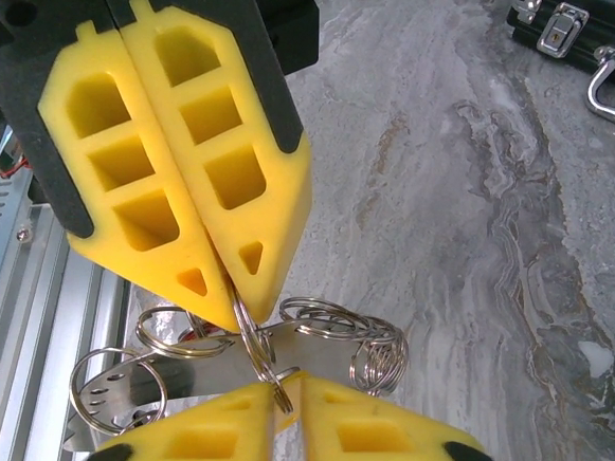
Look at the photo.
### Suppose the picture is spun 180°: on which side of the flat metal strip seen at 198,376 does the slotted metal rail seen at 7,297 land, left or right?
Right.

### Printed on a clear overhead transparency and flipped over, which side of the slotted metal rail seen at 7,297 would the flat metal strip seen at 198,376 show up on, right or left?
Left.

